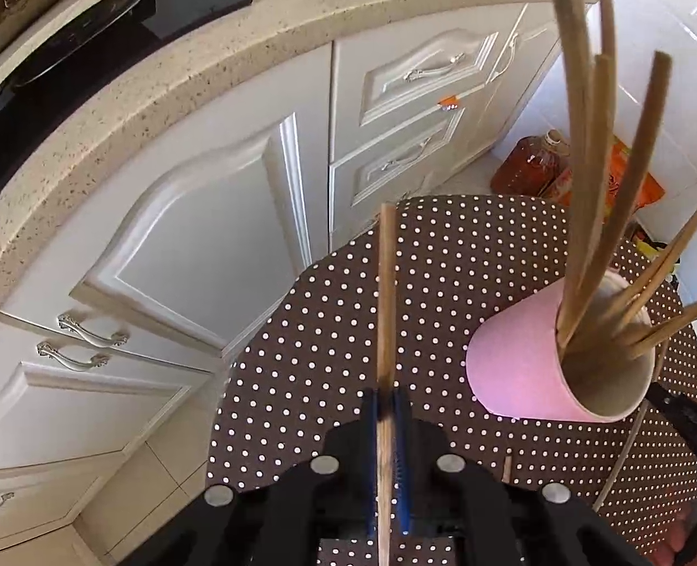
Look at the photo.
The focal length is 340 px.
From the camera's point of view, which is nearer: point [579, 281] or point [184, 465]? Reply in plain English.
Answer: Between point [579, 281] and point [184, 465], the one that comes first in depth is point [579, 281].
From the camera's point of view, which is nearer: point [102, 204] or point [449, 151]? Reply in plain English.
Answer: Between point [102, 204] and point [449, 151], the one that comes first in depth is point [102, 204].
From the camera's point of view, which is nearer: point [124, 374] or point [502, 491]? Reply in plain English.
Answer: Between point [124, 374] and point [502, 491], the one that comes first in depth is point [502, 491].
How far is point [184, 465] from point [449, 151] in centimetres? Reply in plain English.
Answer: A straight line from point [184, 465] to point [449, 151] would be 109.2 centimetres long.
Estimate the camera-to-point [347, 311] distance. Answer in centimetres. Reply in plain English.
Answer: The z-distance from the camera to point [347, 311] is 23.1 centimetres.
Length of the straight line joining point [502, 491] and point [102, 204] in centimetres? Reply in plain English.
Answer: The direct distance between point [502, 491] and point [102, 204] works out to 30.6 centimetres.
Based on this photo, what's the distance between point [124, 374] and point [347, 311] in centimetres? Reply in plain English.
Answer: Going straight from point [124, 374] to point [347, 311] covers 42.9 centimetres.
